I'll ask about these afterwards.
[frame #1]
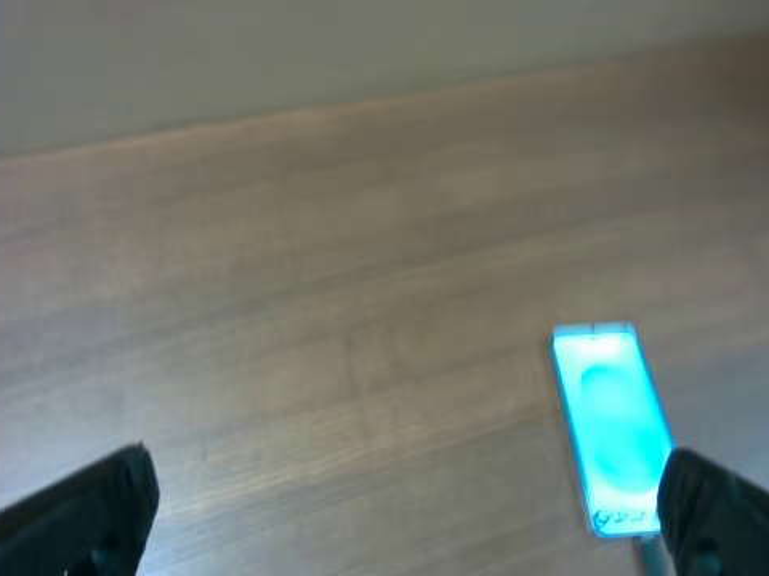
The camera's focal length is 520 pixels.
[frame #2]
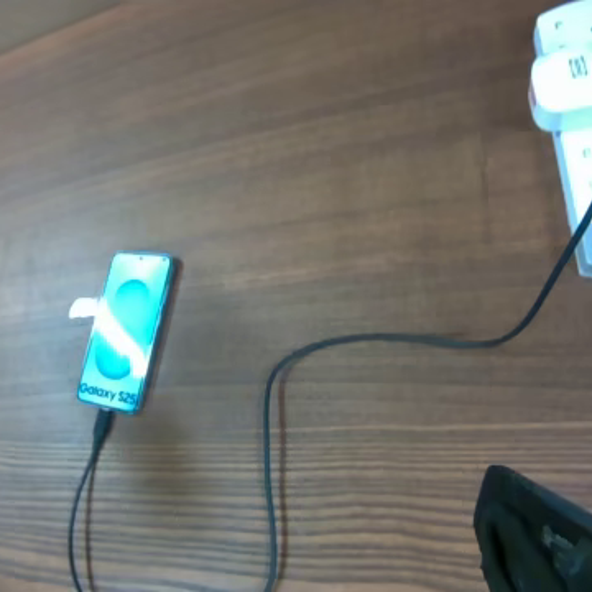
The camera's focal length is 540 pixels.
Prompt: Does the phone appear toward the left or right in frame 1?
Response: Right.

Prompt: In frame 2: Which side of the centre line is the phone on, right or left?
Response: Left.

